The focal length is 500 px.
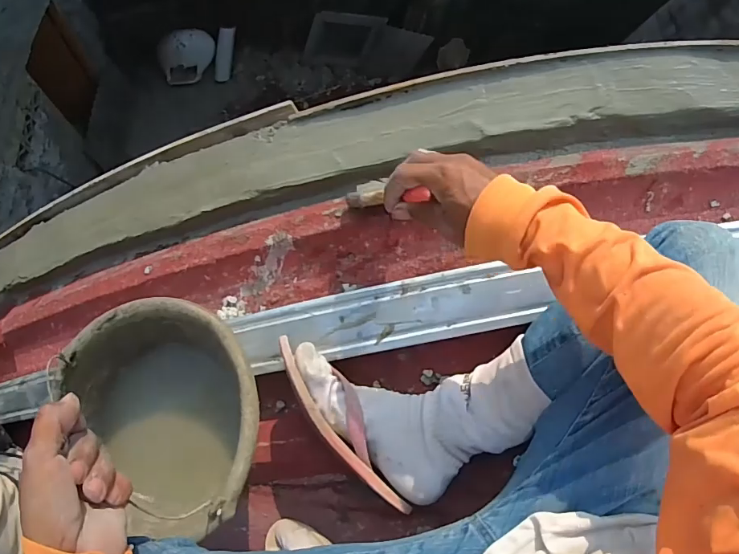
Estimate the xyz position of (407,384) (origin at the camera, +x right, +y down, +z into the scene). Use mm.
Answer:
(44, 129, 589)

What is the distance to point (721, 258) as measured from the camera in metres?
0.357

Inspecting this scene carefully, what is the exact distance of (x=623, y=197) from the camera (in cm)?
52.0

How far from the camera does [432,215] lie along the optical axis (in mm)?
395

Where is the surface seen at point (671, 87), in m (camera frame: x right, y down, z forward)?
(0.349, -0.246, 0.490)

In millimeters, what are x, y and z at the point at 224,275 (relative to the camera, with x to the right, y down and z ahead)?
(-197, -6, 645)

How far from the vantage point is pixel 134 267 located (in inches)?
26.16

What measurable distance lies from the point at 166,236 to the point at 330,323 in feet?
0.992

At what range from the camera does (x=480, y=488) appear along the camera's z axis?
54.7cm

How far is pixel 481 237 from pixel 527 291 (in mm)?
178

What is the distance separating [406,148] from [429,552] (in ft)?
1.433

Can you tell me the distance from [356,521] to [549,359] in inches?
13.56

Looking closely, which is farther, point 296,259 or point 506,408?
point 296,259

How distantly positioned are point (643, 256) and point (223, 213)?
20.86 inches

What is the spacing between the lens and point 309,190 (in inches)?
24.49

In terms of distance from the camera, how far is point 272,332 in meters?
0.593

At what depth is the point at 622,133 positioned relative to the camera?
530 millimetres

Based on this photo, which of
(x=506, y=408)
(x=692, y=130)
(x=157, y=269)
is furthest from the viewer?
(x=157, y=269)

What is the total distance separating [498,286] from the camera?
0.520 metres

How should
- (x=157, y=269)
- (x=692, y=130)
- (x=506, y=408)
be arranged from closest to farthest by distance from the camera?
(x=506, y=408) → (x=692, y=130) → (x=157, y=269)

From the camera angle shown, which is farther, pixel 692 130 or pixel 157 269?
pixel 157 269

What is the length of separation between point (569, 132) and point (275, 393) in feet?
1.600
